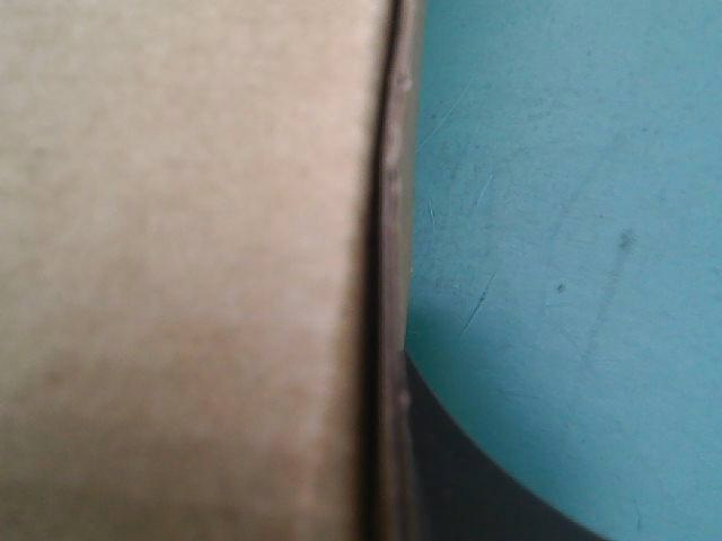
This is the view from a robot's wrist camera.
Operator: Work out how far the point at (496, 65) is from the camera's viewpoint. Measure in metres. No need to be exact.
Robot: 0.30 meters.
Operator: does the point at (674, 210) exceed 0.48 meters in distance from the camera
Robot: No.
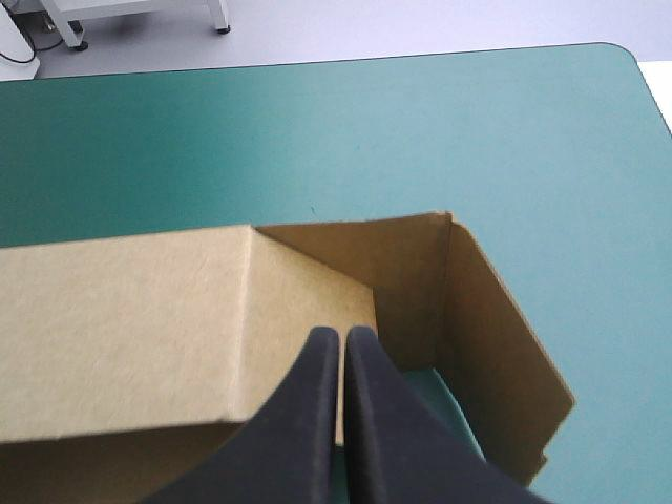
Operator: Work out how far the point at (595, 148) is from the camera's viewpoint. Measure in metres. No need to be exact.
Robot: 0.51 meters.
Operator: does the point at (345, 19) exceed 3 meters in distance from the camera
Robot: No.
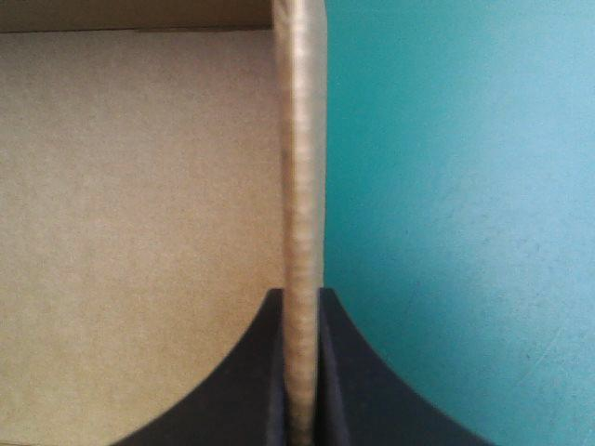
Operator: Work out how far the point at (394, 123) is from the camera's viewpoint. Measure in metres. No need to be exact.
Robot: 0.37 meters.
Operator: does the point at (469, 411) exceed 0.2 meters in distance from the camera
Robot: Yes.
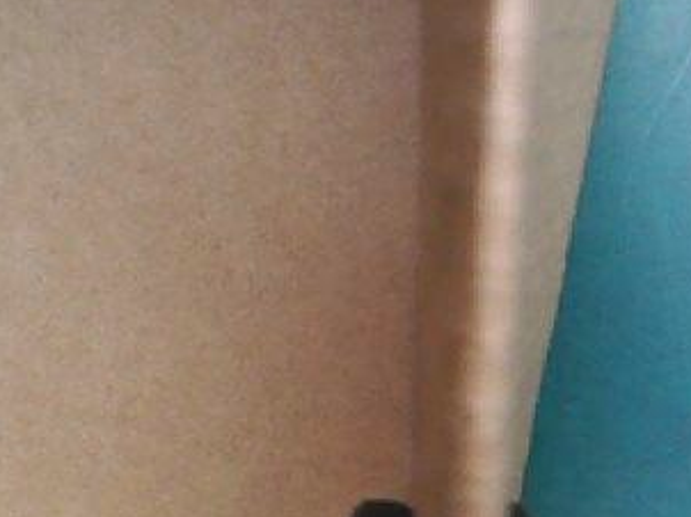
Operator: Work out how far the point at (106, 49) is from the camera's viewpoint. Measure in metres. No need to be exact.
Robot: 0.20 meters.
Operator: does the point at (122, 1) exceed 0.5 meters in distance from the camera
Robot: No.
